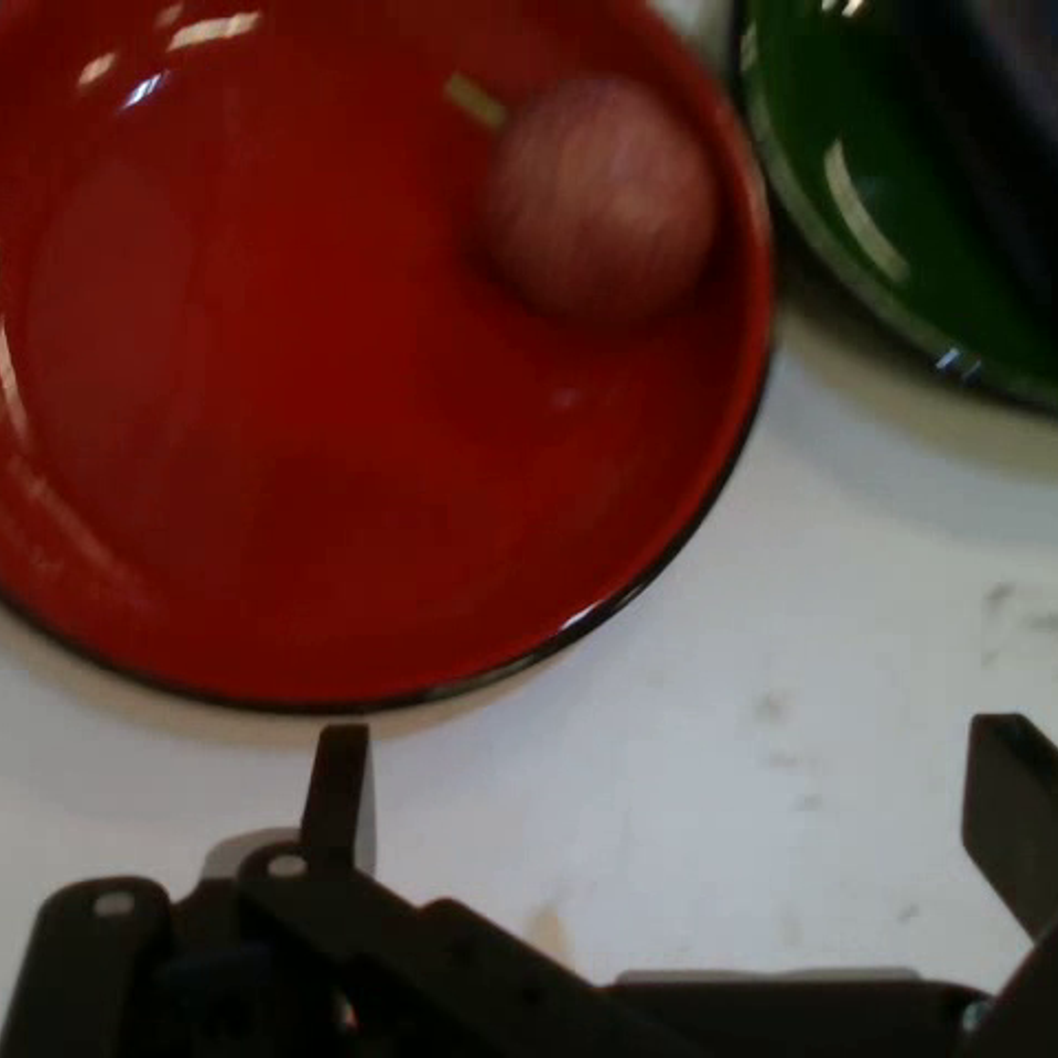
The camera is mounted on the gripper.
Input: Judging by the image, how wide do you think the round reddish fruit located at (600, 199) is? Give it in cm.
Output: 6.2 cm
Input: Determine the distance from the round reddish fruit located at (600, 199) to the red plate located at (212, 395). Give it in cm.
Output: 12.2 cm
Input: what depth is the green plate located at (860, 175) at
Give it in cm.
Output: 41.0 cm
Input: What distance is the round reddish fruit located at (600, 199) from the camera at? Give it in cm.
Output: 34.5 cm
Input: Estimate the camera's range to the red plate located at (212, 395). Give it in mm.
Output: 383 mm
